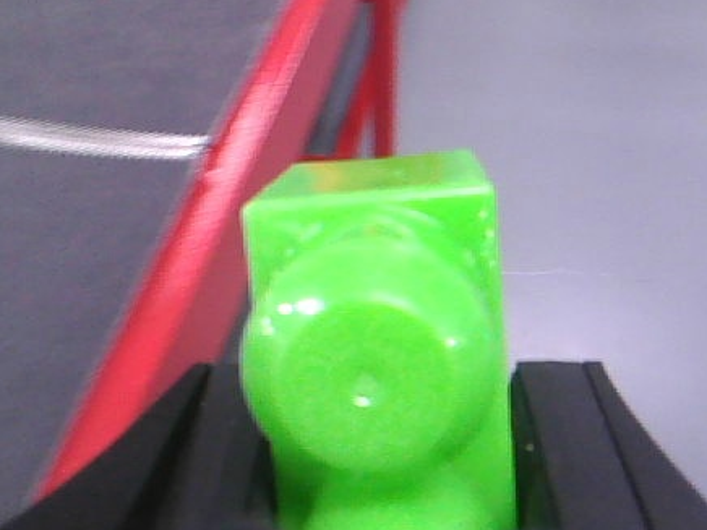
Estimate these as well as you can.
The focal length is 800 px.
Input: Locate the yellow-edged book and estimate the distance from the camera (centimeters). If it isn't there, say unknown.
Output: unknown
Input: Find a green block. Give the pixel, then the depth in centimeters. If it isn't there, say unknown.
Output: 372,305, 9cm
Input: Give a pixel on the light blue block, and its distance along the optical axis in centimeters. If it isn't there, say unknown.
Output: unknown
